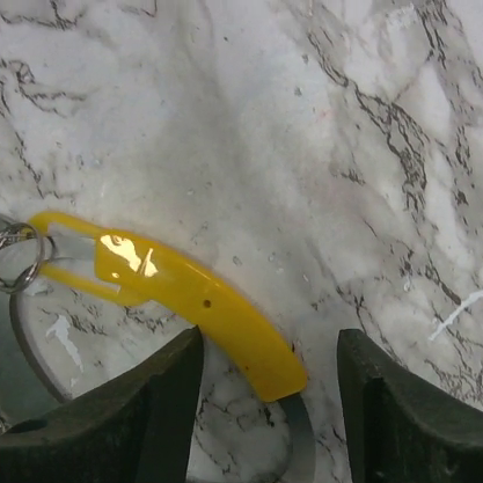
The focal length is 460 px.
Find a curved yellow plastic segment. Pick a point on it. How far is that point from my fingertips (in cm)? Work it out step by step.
Where the fingertips would meet: at (269, 336), depth ≈ 14.9 cm
Curved yellow plastic segment: at (147, 269), depth ≈ 14.8 cm
Ahead = object depth - fingertip depth = 14.8 - 14.9 = -0.1 cm
Right of the fingertips ≈ -4.0 cm
Down from the fingertips ≈ -2.2 cm
Distance = √(ahead² + right² + down²) = √((-0.1)² + (-4.0)² + (-2.2)²) = 4.6 cm
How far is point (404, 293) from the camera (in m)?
0.151
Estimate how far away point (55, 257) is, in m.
0.153
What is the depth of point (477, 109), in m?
0.146
